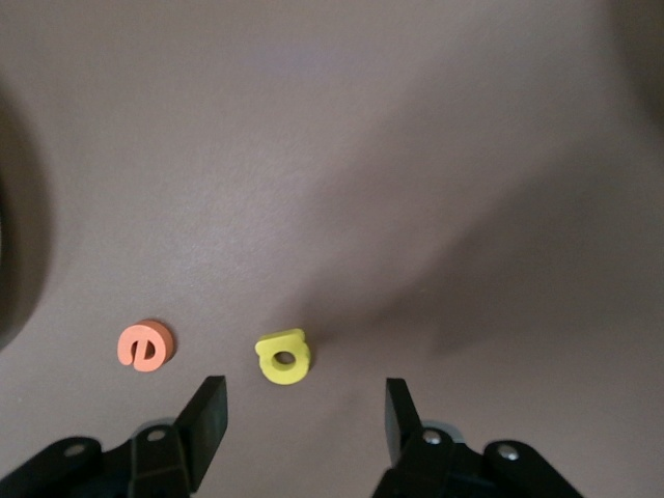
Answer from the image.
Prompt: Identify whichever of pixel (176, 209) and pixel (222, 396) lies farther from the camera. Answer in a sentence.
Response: From the camera's viewpoint, the farther of pixel (176, 209) and pixel (222, 396) is pixel (176, 209).

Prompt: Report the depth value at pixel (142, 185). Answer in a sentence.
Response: From the viewpoint of this photo, pixel (142, 185) is 19.9 cm away.

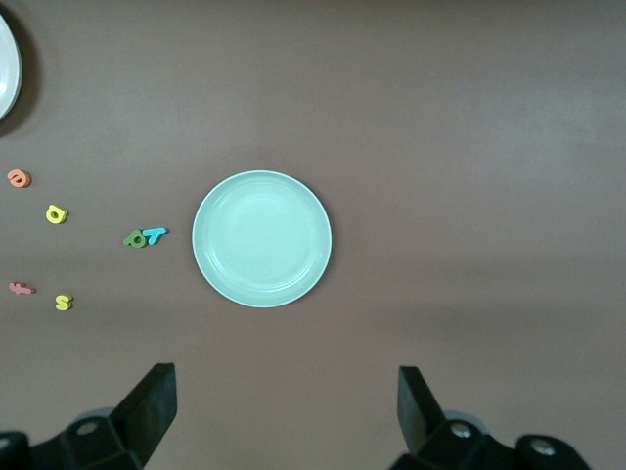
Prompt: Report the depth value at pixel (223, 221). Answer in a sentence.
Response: From the viewpoint of this photo, pixel (223, 221) is 55.4 cm away.

